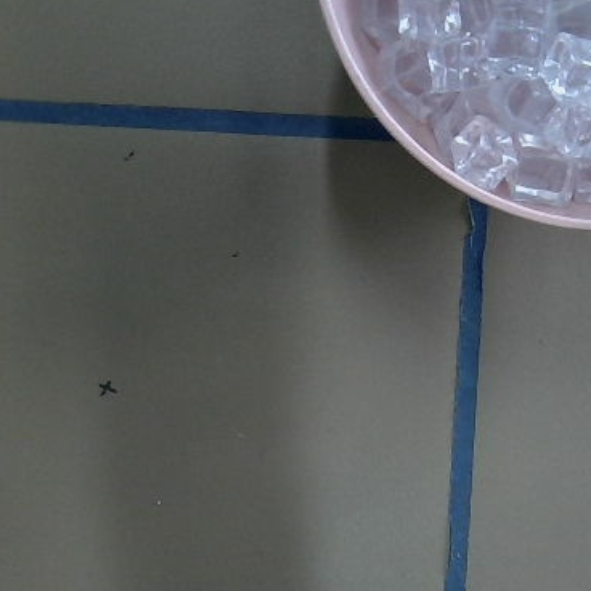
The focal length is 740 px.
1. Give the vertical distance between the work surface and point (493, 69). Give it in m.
0.057 meters
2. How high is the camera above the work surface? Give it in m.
0.344 meters
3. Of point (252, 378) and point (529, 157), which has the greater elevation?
point (529, 157)
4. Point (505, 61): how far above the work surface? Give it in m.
0.057 meters
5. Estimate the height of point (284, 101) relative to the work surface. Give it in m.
0.000 meters
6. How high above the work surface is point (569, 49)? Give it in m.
0.057 meters
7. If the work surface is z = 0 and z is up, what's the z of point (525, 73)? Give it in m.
0.057 meters
